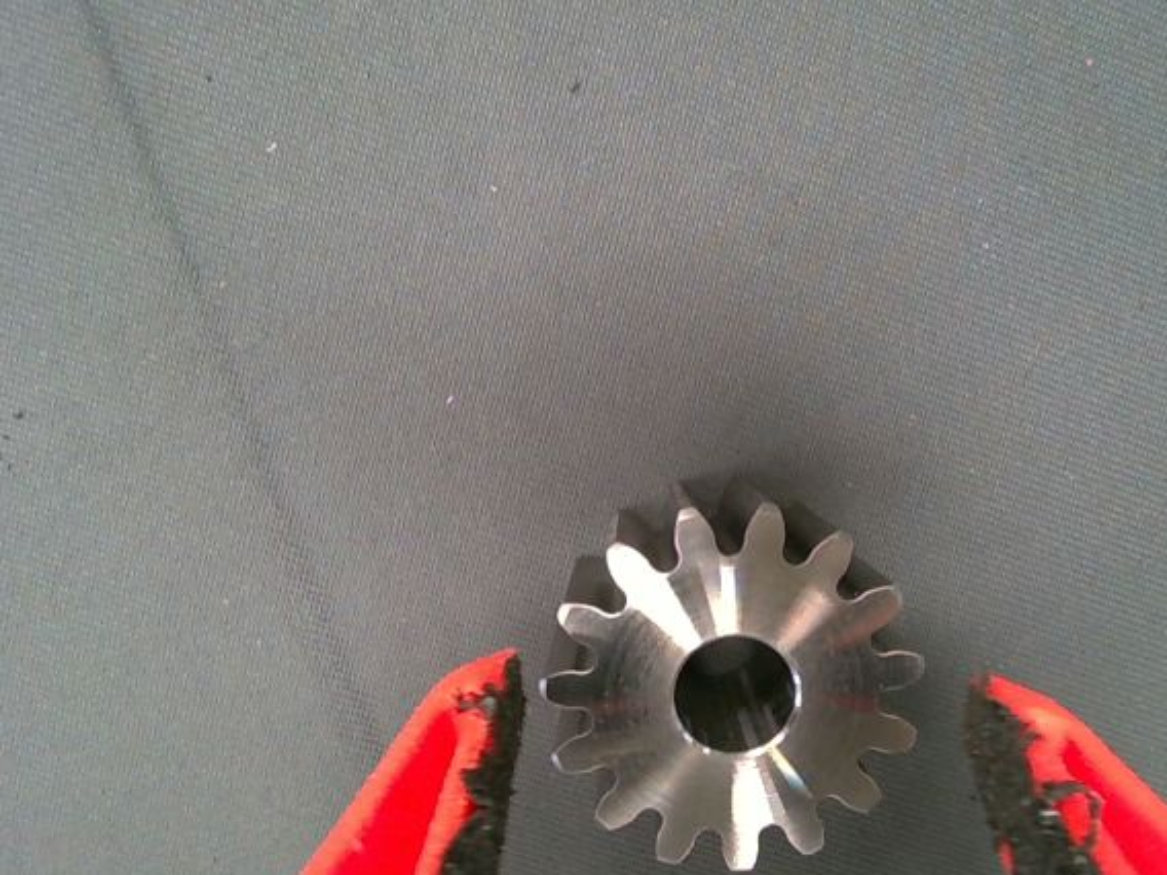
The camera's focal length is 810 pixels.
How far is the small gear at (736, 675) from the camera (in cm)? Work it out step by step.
Physical size ≈ 3.9 cm
Edges: (653, 810), (823, 536)
Apparent size = sqrt((823 - 653)^2 + (810 - 536)^2) = 322 px
Distance from the camera = focal length * physical size / apparent size = 810 * 3.9 / 322 = 9.8 cm
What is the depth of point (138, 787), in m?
0.14
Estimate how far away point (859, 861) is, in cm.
14.9
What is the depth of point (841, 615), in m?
0.09
